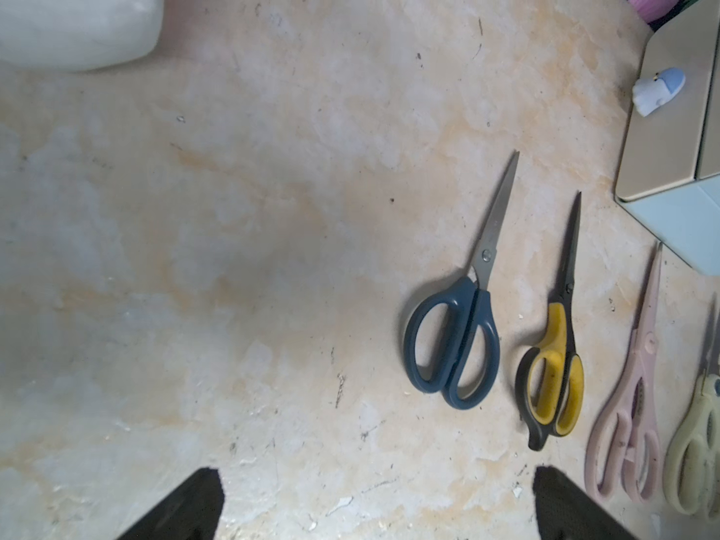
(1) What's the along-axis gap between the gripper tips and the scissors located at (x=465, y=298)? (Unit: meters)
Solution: 0.112 m.
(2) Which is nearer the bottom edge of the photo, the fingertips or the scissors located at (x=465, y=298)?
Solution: The fingertips.
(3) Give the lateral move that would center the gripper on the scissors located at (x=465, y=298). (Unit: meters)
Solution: 0.047 m to the right.
